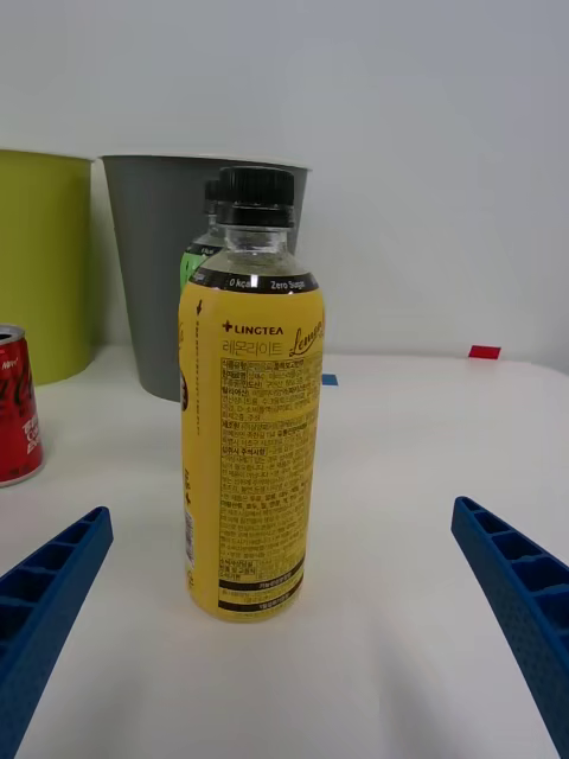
1. Quick check: width of the upright yellow-label black-capped plastic bottle at 248,403? Measure in centimetres. Answer in JSON.
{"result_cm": 5.9}
2. What does the yellow bottle at 250,440 measure across? Measure in centimetres. Answer in JSON.
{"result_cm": 5.9}
3. how far apart the yellow bottle at 250,440 and the upright yellow-label black-capped plastic bottle at 248,403
Measure in centimetres. Answer in JSON.
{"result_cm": 1.7}
